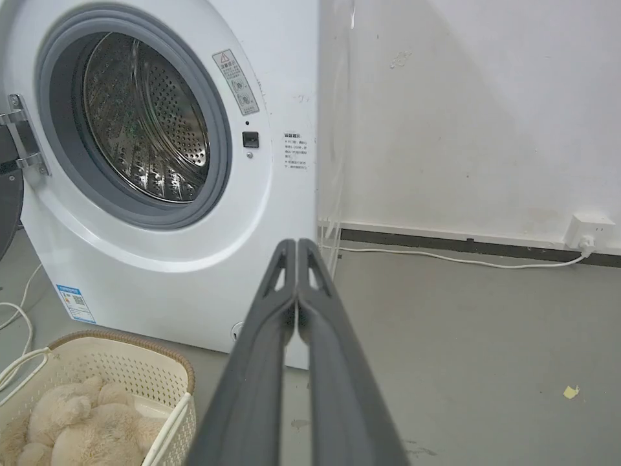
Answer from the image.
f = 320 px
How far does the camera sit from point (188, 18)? The camera is 36.3 centimeters from point (188, 18).
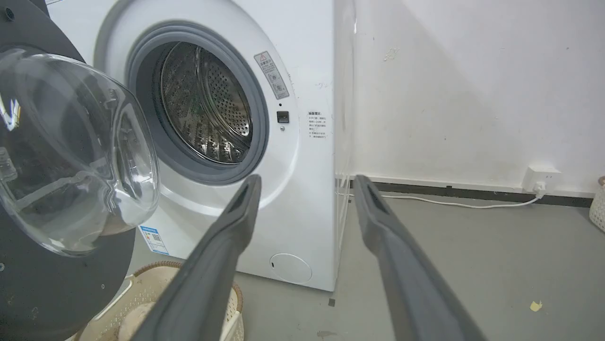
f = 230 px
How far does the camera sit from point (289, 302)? The camera is 59.8 centimeters from point (289, 302).
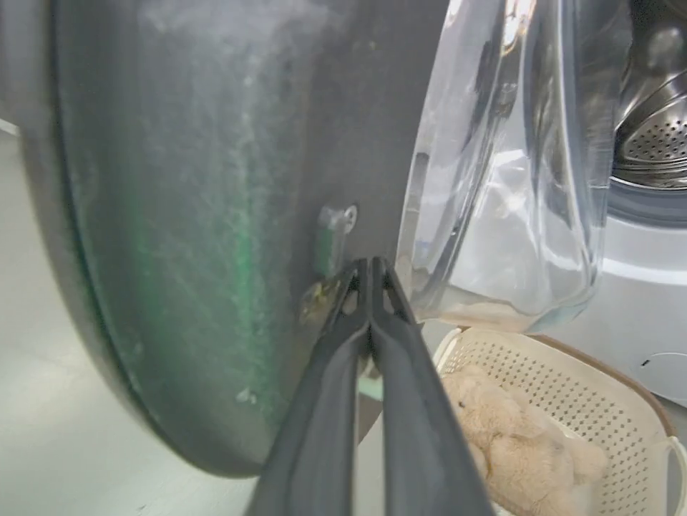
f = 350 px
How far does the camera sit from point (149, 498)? The camera is 50.4 centimeters from point (149, 498).
